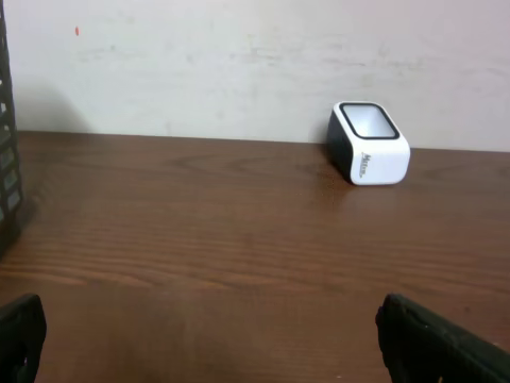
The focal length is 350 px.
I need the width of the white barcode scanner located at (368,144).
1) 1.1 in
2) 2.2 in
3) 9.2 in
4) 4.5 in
4) 4.5 in
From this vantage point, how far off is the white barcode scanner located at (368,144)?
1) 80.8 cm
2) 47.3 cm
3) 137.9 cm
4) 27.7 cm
2) 47.3 cm
